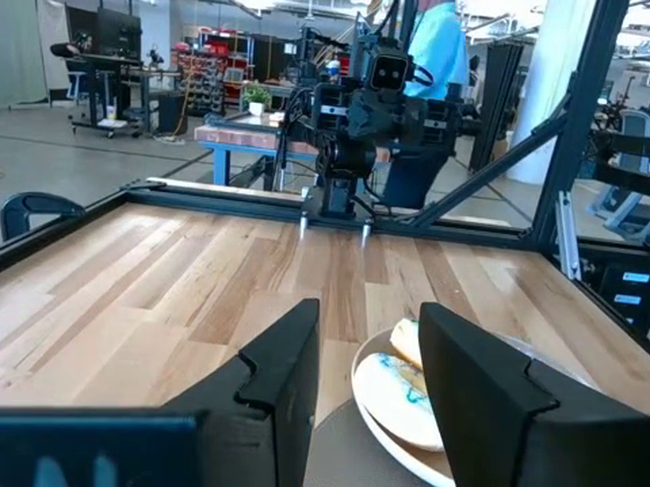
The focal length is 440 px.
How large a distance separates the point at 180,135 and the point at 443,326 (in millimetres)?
5041

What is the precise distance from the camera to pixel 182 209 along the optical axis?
78.3 centimetres

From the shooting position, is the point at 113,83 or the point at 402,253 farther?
the point at 113,83

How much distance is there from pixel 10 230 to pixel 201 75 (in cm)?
427.3

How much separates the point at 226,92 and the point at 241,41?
516mm

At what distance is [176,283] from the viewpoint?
51.8cm

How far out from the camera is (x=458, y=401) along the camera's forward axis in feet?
0.269

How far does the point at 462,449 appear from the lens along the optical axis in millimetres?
81

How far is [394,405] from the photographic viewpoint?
28.2 centimetres

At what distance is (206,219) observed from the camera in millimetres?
744

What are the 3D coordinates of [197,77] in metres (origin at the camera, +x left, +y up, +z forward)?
(1.289, 1.678, 4.476)

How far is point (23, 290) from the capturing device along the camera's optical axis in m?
0.471

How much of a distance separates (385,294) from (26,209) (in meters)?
0.505

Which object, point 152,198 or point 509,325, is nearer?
point 509,325

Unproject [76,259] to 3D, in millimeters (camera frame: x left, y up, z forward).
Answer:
(309, -19, 554)

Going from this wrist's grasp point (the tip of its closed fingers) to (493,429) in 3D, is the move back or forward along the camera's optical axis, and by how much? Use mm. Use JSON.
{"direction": "back", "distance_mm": 40}

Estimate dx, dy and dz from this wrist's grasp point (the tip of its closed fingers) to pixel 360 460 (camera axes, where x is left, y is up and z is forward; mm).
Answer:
(-11, -129, 189)

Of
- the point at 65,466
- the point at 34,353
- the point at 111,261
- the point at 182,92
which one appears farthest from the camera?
the point at 182,92

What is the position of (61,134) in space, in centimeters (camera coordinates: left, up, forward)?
(269.9, 111.9, 456.4)

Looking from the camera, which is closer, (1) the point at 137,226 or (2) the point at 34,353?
(2) the point at 34,353

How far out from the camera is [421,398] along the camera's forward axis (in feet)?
0.939

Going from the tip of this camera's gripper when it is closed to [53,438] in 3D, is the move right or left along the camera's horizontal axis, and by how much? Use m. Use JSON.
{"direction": "left", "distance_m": 0.035}

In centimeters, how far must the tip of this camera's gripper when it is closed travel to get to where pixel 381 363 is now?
21.4

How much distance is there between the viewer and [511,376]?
68 mm

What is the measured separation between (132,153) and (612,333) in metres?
4.278

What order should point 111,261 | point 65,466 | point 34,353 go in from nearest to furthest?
point 65,466 < point 34,353 < point 111,261

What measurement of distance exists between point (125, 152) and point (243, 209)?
3.840m
